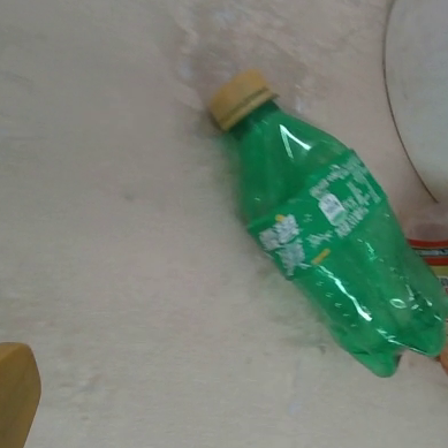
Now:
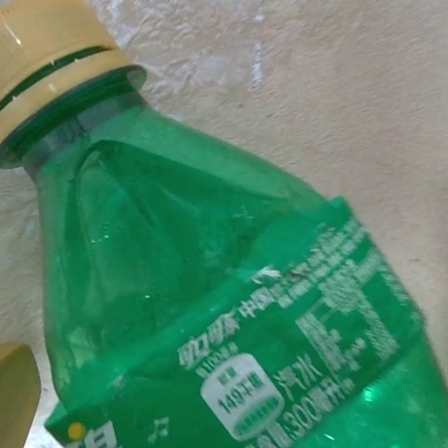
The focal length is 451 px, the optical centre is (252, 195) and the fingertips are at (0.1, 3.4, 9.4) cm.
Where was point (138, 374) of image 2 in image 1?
[297, 198]
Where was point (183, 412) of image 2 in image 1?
[314, 212]
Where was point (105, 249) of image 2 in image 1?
[273, 159]
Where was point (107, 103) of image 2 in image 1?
[267, 110]
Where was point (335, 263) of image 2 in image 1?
[355, 166]
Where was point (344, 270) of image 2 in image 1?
[358, 169]
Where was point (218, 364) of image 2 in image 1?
[322, 196]
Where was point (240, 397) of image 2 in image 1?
[332, 209]
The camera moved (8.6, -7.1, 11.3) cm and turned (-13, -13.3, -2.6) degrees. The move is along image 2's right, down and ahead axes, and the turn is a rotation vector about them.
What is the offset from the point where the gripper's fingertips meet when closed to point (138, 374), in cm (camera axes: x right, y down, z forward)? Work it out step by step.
In image 1: (297, 198)
Lens distortion: small
Corrected for the turn = (297, 198) rotated by (13, 13.3, 2.6) degrees = (413, 96)
Parallax in y = 96 - 374 = -278 px
Pixels from centre = 96 - 195 = -99 px
Depth = (focal length * move down - pixels from centre * move ahead) / parallax = (451 * (-7.1) - (-99) * 11.3) / (-278) = (-3202.1 - (-1118.7)) / (-278) = -2083.4 / (-278) = 7.5 cm
Right of the camera = (x - centre x) * depth / focal length = (138 - 252) * 7.5 / 451 = -1.9 cm
Down from the camera = (y - centre y) * depth / focal length = (374 - 195) * 7.5 / 451 = 3.0 cm
From the fingertips = (right, down, depth) - fingertips = (-1.9, 3.0, 7.5) - (0.1, 3.4, 9.4) = (-2.0, -0.4, -1.9) cm
Between the fingers? maybe
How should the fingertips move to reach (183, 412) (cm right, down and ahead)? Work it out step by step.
In image 1: (314, 212)
Lens distortion: small
Corrected for the turn = (314, 212) rotated by (13, 13.3, 2.6) degrees = (430, 112)
Parallax in y = 112 - 412 = -300 px
Pixels from centre = 112 - 195 = -83 px
Depth = (focal length * move down - pixels from centre * move ahead) / parallax = (451 * (-7.1) - (-83) * 11.3) / (-300) = (-3202.1 - (-937.9)) / (-300) = -2264.2 / (-300) = 7.5 cm
Right of the camera = (x - centre x) * depth / focal length = (183 - 252) * 7.5 / 451 = -1.1 cm
Down from the camera = (y - centre y) * depth / focal length = (412 - 195) * 7.5 / 451 = 3.6 cm
From the fingertips = (right, down, depth) - fingertips = (-1.1, 3.6, 7.5) - (0.1, 3.4, 9.4) = (-1.2, 0.2, -1.9) cm
Between the fingers? yes
